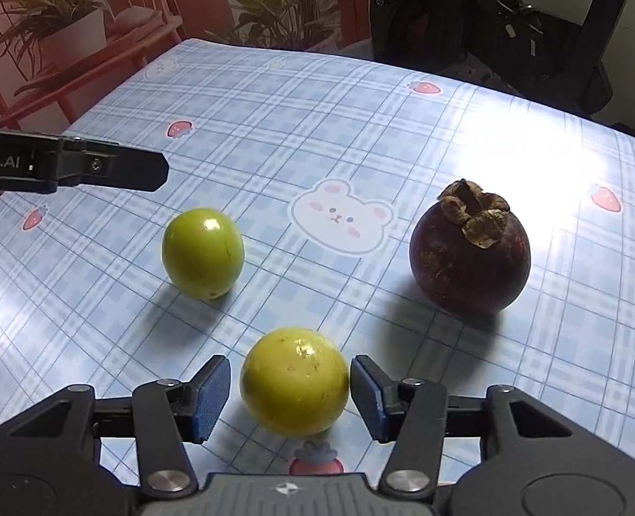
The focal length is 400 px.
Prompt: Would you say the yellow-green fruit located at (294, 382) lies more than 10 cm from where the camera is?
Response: Yes

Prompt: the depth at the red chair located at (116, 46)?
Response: 68.3 cm

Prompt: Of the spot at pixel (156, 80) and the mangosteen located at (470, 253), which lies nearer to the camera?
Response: The mangosteen located at (470, 253)

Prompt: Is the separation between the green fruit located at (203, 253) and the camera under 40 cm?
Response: Yes

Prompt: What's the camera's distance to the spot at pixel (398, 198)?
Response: 25.5 cm

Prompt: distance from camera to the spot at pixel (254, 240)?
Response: 25.1 cm

